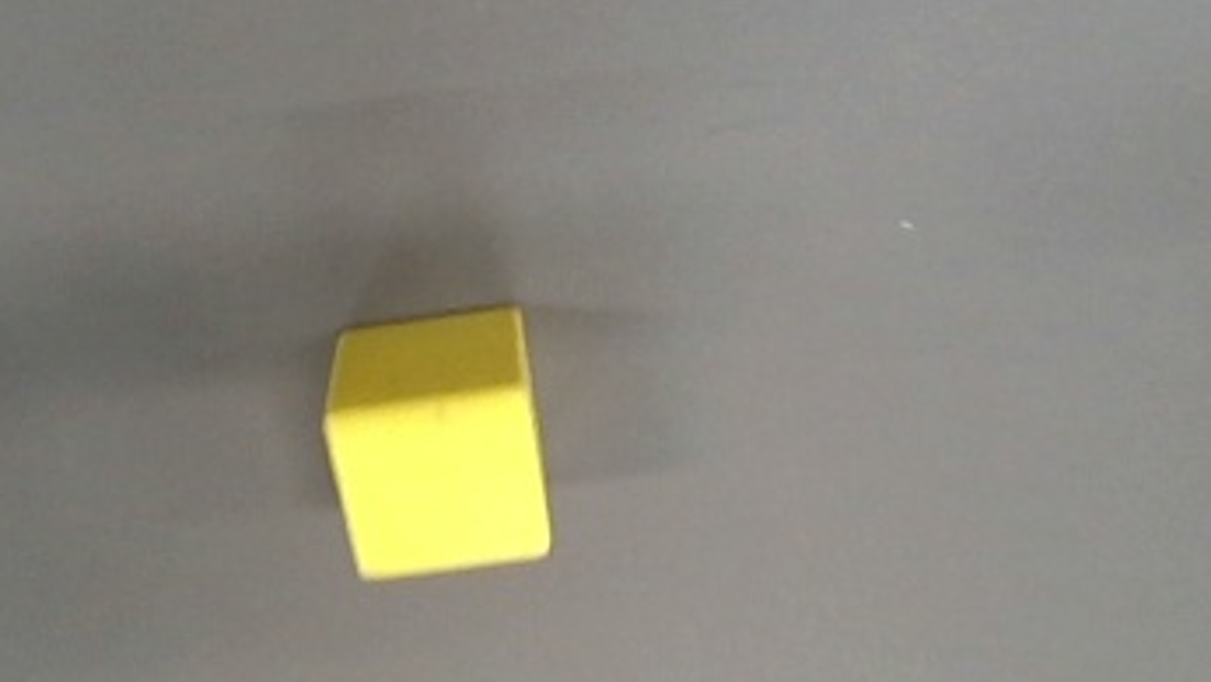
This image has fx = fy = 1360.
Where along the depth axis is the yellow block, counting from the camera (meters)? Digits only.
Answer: 0.324
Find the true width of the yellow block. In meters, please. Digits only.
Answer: 0.051
